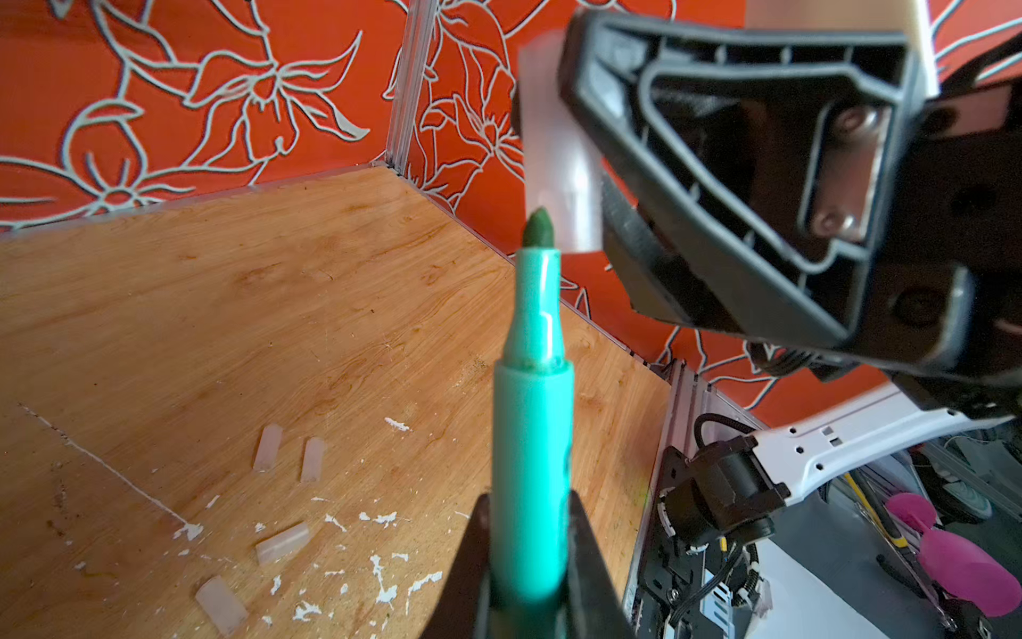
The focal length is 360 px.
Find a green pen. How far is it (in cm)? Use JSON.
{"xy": [534, 374], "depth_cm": 6.0}
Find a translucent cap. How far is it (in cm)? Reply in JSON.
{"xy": [562, 165], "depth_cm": 6.8}
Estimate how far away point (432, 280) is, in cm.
57.9
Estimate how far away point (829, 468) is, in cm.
33.7
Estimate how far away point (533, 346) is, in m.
0.06
